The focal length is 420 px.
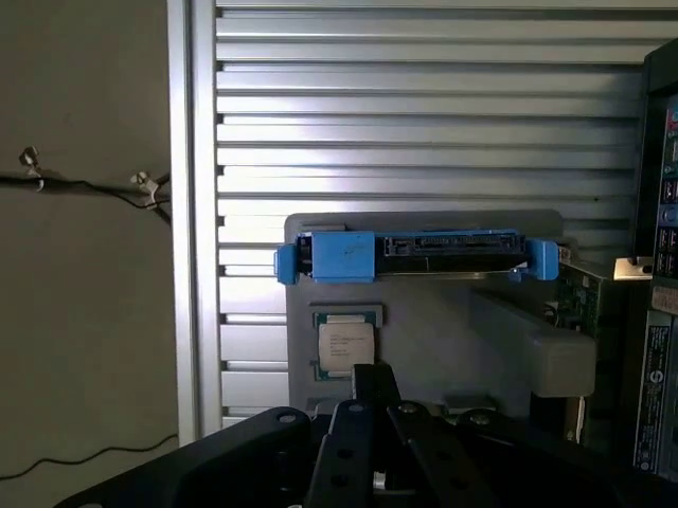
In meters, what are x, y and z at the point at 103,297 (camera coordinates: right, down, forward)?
(-0.661, 0.110, 1.163)

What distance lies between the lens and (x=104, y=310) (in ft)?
3.825

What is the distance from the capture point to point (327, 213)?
325 mm

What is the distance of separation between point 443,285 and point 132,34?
1.184 meters

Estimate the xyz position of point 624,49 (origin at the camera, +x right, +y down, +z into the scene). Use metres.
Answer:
(0.215, -0.158, 0.310)

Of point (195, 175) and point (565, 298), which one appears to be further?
point (195, 175)

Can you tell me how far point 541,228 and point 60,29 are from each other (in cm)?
134.5

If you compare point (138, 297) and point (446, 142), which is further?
point (138, 297)

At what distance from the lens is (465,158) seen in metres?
0.322

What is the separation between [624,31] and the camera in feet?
1.013

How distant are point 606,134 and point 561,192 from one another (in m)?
0.054

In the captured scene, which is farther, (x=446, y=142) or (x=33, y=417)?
(x=33, y=417)

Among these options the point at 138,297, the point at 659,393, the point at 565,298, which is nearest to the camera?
the point at 565,298

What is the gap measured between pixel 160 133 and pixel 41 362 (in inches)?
29.27

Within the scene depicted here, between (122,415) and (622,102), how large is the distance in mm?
1339

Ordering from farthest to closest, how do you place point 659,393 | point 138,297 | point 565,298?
point 138,297 → point 659,393 → point 565,298

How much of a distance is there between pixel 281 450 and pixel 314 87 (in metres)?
0.281

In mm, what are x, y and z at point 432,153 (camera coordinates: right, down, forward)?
(73, -81, 322)

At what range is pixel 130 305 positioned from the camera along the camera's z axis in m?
1.160

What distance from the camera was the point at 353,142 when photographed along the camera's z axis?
1.052ft

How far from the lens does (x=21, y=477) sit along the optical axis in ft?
4.012

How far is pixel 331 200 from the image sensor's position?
1.067 ft

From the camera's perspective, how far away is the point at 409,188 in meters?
0.324
